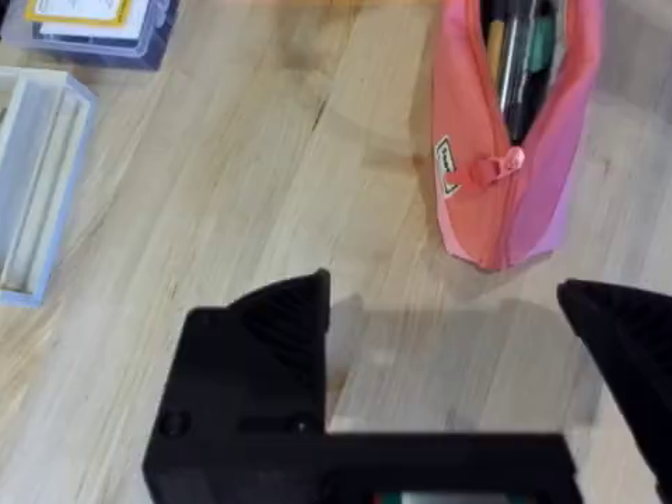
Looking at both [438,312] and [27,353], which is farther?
[27,353]

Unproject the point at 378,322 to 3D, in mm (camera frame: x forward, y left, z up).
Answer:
(358, -30, -50)

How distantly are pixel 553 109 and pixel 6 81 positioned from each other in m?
0.42

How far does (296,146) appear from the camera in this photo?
399 mm

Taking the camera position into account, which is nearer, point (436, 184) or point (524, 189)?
point (524, 189)

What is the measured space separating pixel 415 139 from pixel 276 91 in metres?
0.12

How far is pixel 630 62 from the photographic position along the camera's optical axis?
1.230 ft

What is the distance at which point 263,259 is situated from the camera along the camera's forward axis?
0.38 metres

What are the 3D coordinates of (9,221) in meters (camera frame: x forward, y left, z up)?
(0.398, 0.257, 0.024)

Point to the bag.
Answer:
(511, 140)

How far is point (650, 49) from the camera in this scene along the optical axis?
0.38m

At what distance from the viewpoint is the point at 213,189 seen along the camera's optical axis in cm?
40.1

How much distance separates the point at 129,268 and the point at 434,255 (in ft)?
0.77

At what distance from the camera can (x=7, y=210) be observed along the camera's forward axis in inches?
15.63

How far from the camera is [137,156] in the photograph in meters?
0.42

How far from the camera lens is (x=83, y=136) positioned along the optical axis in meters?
0.42

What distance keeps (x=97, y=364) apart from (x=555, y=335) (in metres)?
0.33

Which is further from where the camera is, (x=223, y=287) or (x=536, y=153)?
(x=223, y=287)
